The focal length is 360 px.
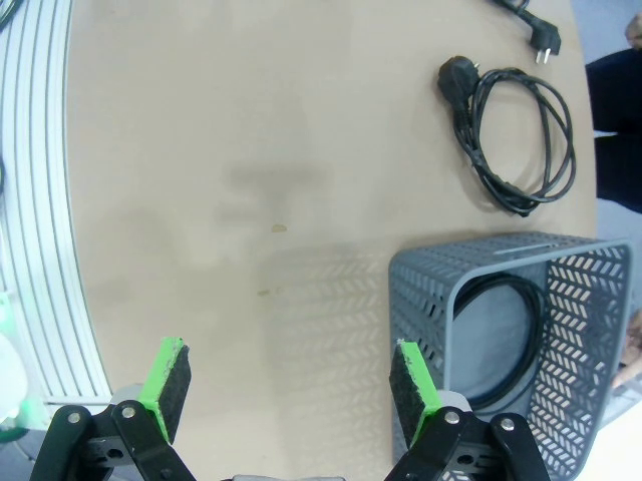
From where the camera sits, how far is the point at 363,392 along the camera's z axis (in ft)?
1.161

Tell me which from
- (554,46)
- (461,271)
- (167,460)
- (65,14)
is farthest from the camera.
(65,14)

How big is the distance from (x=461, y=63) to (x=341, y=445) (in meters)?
0.405

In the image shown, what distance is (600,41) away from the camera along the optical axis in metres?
1.272

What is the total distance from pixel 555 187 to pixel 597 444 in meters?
0.554

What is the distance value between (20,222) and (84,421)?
482 mm

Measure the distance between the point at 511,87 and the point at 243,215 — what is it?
310 millimetres

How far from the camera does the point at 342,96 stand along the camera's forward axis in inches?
11.90

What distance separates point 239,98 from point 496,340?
0.365m

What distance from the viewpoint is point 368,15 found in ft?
0.960

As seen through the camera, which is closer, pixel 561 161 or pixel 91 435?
pixel 91 435

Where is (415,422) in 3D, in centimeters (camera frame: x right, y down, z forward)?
(2.8, 5.2, 9.8)

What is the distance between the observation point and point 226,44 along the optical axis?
276 mm

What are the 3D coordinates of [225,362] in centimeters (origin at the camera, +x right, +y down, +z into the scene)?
(-9.0, 10.6, 32.2)

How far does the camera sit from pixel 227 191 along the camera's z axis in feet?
0.979

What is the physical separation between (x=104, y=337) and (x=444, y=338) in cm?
29.6

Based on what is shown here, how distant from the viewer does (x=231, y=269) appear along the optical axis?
12.18 inches

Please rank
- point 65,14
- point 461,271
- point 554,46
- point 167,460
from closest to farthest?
point 167,460
point 461,271
point 554,46
point 65,14

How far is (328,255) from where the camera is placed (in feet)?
1.061

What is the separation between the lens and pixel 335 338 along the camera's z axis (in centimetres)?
33.8

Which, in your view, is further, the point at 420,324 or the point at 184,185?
the point at 184,185

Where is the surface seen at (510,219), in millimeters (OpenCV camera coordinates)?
(202, -31, 355)

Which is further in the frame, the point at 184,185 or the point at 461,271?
the point at 184,185
